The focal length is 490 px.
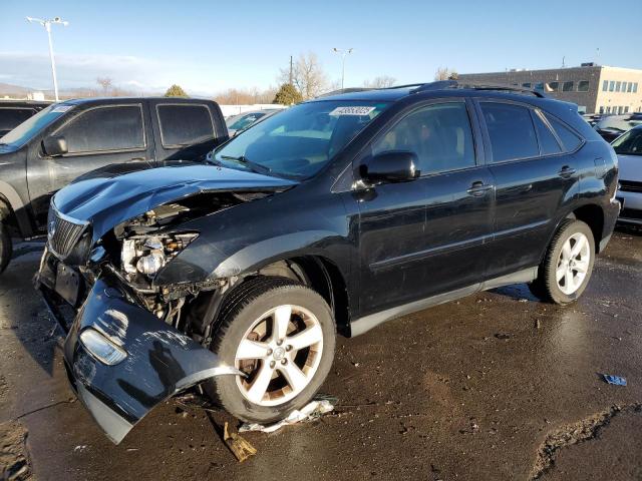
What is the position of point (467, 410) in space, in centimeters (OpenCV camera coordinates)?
(90, 105, 303)

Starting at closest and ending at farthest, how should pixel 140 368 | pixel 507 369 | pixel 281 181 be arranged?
1. pixel 140 368
2. pixel 281 181
3. pixel 507 369

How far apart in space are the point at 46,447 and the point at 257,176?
1.90 m

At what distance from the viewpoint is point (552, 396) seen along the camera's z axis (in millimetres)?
3201

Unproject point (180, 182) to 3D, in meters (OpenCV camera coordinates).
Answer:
(-0.81, -0.33, 2.83)

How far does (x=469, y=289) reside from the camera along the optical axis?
3814mm

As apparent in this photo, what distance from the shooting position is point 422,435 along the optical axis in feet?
9.12

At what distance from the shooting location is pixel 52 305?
10.2ft

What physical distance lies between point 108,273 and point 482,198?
258 cm

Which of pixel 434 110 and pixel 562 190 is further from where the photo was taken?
pixel 562 190

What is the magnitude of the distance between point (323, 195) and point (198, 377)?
4.17 ft

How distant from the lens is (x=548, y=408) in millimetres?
3066

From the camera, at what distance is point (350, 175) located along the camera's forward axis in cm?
307

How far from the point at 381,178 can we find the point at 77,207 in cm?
184

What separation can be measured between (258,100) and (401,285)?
238 feet

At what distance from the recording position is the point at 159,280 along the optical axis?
2432 mm

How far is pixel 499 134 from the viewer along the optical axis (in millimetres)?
3928

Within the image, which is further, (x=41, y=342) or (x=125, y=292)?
(x=41, y=342)

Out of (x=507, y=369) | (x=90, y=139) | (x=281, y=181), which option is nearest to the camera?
(x=281, y=181)

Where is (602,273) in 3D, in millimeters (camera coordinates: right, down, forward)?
(3374, 391, 5902)

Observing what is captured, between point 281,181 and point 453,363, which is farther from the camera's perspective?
point 453,363

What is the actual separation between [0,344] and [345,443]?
284 cm

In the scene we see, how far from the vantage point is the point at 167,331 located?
2340 mm
